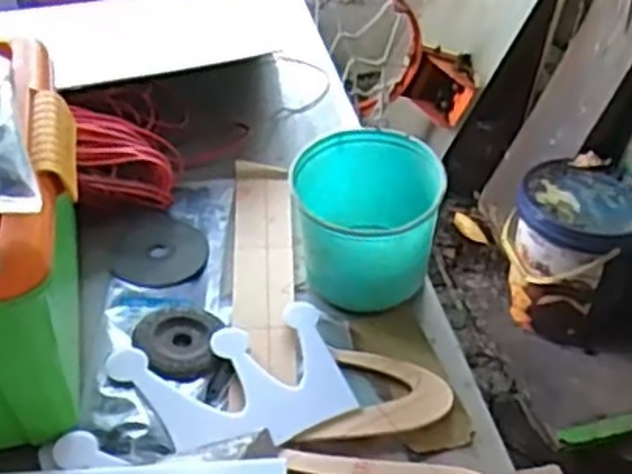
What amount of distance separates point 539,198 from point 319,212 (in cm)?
76.1

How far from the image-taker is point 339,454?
64.1cm

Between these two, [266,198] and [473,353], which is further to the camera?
[473,353]

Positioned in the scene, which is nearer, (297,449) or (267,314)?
(297,449)

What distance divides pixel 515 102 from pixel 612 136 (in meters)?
0.361

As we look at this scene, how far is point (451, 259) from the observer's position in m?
1.708

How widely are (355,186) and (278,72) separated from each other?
35.0 cm

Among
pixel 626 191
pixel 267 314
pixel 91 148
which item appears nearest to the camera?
pixel 267 314

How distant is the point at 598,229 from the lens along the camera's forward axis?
54.15 inches

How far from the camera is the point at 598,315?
1481 mm

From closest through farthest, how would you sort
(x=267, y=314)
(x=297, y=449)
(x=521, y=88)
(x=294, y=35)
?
(x=297, y=449), (x=267, y=314), (x=294, y=35), (x=521, y=88)

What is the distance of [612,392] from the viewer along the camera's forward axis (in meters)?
1.438

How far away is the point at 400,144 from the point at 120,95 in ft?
1.086

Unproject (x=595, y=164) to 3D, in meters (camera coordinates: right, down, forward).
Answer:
(0.477, -0.124, 1.519)

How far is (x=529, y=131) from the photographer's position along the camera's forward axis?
5.455 feet

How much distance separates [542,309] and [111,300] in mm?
932

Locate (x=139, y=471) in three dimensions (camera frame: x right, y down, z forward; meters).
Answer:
(-0.120, 0.160, 0.619)

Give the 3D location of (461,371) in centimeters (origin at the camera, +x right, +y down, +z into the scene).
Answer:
(11.3, 10.5, 69.7)

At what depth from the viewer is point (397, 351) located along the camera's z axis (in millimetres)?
714

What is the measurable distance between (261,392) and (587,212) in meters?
0.875

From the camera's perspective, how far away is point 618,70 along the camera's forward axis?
1464 millimetres

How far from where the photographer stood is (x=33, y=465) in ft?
2.117

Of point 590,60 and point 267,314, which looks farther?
point 590,60
